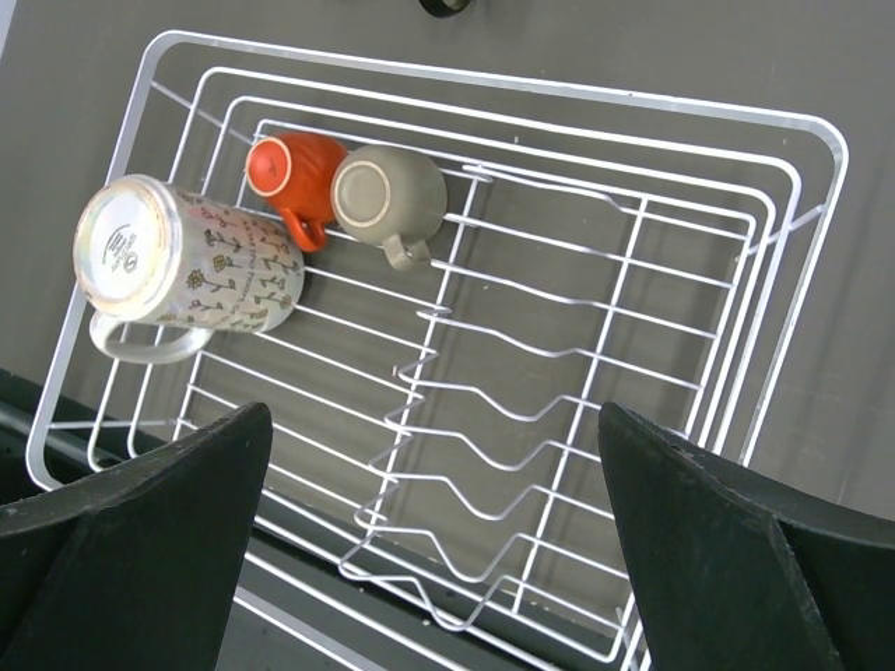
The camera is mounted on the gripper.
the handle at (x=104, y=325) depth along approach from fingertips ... 13.5 cm
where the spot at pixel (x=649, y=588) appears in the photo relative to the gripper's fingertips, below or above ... below
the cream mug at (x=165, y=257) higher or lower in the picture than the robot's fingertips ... higher
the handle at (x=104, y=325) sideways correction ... left 20.0 cm
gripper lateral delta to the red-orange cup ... left 9.6 cm
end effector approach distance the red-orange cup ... 22.8 cm
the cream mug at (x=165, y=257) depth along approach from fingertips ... 14.7 cm
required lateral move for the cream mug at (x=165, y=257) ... left
